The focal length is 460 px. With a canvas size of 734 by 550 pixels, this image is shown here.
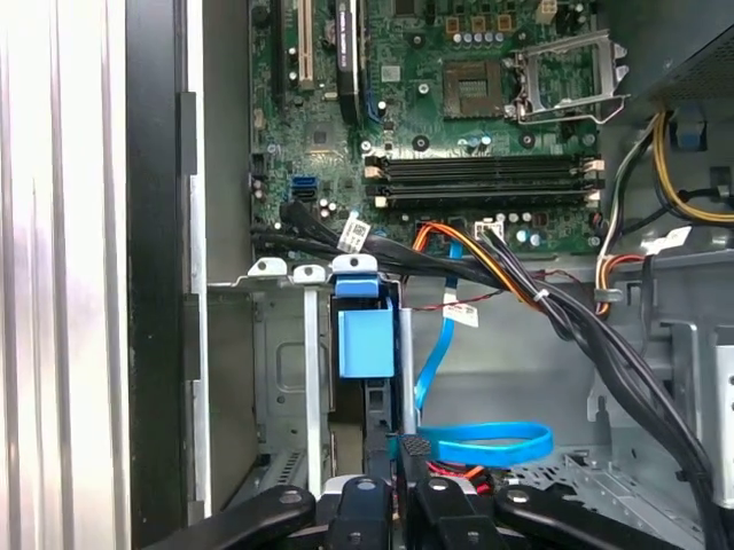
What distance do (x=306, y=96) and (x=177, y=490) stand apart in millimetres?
263

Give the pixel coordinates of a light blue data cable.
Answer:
(482, 440)

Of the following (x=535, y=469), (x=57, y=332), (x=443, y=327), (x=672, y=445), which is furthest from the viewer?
(x=57, y=332)

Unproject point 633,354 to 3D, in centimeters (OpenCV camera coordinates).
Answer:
(13.9, 3.8, 23.2)

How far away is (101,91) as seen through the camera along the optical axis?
1.140 ft

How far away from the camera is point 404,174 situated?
312 mm

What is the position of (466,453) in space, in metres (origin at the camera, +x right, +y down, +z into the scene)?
(0.041, 0.070, 0.182)

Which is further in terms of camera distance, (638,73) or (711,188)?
(711,188)

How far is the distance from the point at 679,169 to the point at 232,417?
0.350 metres

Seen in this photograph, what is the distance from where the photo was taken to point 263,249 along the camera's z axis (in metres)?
0.308

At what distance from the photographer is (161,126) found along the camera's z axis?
16.4 centimetres

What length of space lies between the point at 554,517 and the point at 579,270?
0.831 feet

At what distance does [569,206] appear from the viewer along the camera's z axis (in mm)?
317

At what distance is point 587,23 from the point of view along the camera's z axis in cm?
31.9

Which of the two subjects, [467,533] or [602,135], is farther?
[602,135]

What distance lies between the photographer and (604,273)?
0.294 m

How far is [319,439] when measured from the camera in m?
0.180

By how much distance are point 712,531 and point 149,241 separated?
0.254m
